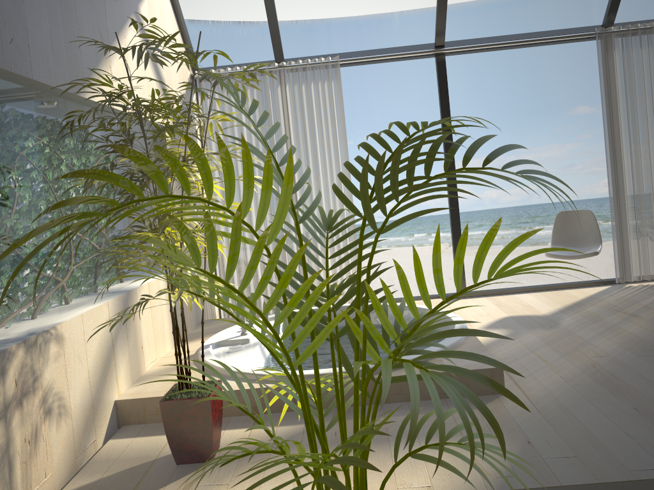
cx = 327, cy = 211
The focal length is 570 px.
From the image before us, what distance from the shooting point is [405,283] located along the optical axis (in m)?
1.03

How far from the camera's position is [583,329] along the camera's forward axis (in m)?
3.50

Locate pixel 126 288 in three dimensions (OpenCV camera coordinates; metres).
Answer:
(-1.08, 0.42, 3.05)

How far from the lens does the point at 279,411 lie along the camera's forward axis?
264 cm

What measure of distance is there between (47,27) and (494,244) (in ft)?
44.8

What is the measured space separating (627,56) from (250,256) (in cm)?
348

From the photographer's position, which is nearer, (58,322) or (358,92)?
(58,322)

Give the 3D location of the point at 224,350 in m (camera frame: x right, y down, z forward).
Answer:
(-0.61, 0.83, 3.36)

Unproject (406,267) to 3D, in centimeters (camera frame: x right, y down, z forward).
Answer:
(212, 149, 1506)

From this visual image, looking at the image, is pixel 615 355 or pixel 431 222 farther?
pixel 431 222

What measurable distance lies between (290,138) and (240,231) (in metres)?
3.83

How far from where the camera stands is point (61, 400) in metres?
2.20

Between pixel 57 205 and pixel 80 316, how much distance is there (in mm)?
1861

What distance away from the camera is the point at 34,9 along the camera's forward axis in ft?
7.49

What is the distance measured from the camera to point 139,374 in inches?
118

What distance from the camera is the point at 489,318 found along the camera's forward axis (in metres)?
4.00

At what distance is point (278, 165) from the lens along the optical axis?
1196mm

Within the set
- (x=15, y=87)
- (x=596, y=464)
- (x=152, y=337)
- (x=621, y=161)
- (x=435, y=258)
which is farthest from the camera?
(x=621, y=161)

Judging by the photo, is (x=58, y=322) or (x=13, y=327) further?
(x=58, y=322)

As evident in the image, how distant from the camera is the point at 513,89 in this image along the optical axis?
14438 mm

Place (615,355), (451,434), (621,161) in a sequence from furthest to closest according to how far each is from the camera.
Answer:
(621,161), (615,355), (451,434)

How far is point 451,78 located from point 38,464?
1411 cm

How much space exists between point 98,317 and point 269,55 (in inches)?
504
